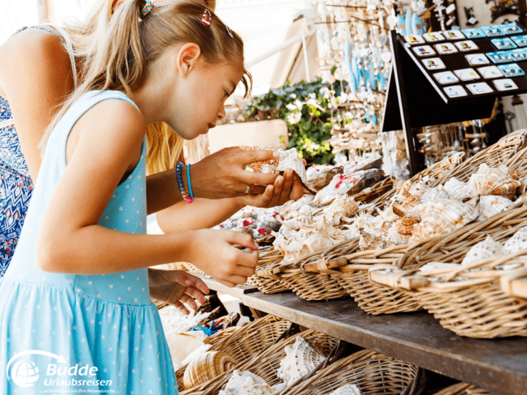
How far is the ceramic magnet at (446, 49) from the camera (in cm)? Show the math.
Edges: (434, 45), (457, 51)
Real size ~ 10.4 cm
Size in pixels = sqrt((457 - 434)**2 + (51 - 45)**2) = 24 px
Focal length ~ 520 px
Distance from the camera = focal length * real size / size in pixels = 520 * 10.4 / 24 = 225.3 cm
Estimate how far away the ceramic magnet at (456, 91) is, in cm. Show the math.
Edges: (443, 88), (467, 94)
Real size ~ 9.5 cm
Size in pixels = sqrt((467 - 443)**2 + (94 - 88)**2) = 25 px
Distance from the camera = focal length * real size / size in pixels = 520 * 9.5 / 25 = 197.6 cm
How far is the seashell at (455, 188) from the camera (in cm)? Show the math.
Edges: (443, 188), (468, 188)
Real size ~ 6.3 cm
Size in pixels = 468 - 443 = 25 px
Distance from the camera = focal length * real size / size in pixels = 520 * 6.3 / 25 = 131.0 cm
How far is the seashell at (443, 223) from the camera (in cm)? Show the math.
Edges: (412, 231), (477, 212)
Real size ~ 13.1 cm
Size in pixels = sqrt((477 - 412)**2 + (231 - 212)**2) = 68 px
Distance from the camera = focal length * real size / size in pixels = 520 * 13.1 / 68 = 100.2 cm
